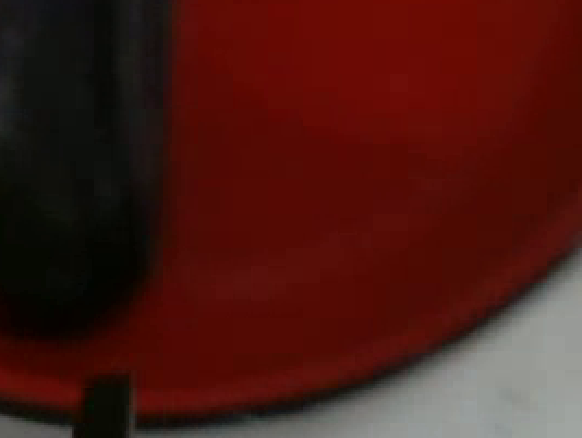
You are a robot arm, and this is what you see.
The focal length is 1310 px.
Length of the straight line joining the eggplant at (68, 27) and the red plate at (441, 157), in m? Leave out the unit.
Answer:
0.086
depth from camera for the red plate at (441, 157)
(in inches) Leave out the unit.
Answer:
11.4
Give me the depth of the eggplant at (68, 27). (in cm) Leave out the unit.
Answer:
25.6
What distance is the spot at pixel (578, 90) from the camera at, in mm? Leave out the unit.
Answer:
281
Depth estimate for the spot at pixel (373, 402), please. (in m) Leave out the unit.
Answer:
0.285
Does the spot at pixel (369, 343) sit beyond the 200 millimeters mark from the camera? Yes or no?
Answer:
yes
